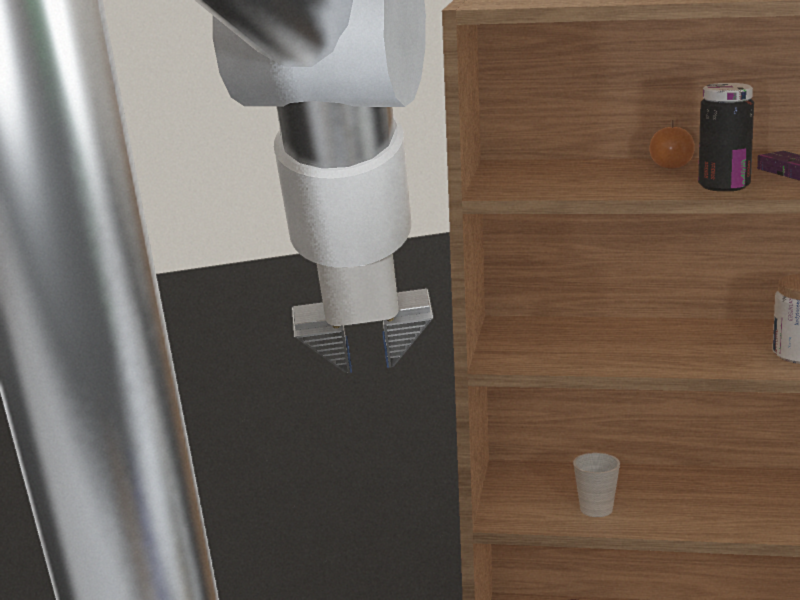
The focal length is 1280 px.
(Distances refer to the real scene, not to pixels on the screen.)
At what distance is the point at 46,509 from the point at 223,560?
2.38 metres

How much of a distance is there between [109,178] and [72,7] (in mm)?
59

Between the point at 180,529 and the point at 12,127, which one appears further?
the point at 180,529

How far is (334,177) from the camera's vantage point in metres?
0.70

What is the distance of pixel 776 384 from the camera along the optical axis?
1.70 meters

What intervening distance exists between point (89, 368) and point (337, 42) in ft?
0.83

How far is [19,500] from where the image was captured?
10.246 feet

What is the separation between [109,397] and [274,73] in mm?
250

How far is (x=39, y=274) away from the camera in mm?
436

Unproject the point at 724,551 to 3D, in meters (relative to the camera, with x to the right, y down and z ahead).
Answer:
(0.454, 0.352, 1.795)

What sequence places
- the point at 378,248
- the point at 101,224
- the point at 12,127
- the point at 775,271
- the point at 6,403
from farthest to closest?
the point at 775,271
the point at 378,248
the point at 6,403
the point at 101,224
the point at 12,127

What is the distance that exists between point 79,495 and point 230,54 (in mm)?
270

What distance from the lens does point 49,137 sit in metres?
0.42

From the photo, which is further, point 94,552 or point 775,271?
point 775,271

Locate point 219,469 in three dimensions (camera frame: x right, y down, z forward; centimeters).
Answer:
(-45.5, 42.7, 323.2)

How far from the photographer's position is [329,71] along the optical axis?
65.0cm

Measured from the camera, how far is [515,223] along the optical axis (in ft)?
6.34

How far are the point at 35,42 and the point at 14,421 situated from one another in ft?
0.49

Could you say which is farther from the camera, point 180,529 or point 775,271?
point 775,271

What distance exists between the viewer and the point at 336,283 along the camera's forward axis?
779 mm

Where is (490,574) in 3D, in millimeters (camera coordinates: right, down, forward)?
(149, 452, 2114)

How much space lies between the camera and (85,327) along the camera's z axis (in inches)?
17.68

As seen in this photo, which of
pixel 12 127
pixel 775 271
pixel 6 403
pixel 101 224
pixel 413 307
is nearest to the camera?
pixel 12 127
